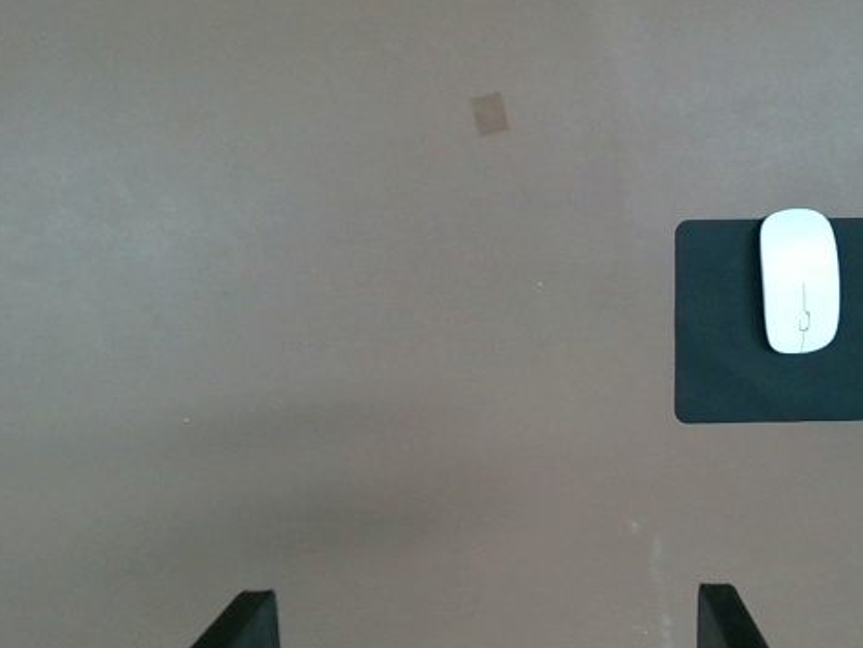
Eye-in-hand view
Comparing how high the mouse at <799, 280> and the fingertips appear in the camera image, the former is higher.
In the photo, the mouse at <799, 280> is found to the right of the gripper.
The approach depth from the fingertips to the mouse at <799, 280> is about 386 mm.
